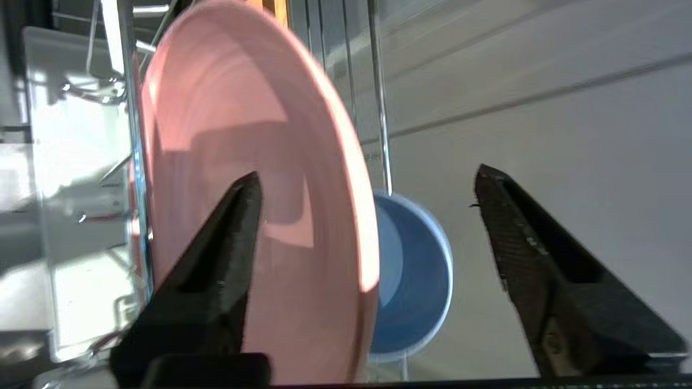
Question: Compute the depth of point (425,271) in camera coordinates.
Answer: The depth is 234 mm.

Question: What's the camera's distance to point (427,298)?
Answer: Roughly 226 mm.

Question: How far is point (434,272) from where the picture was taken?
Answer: 226 mm, roughly.

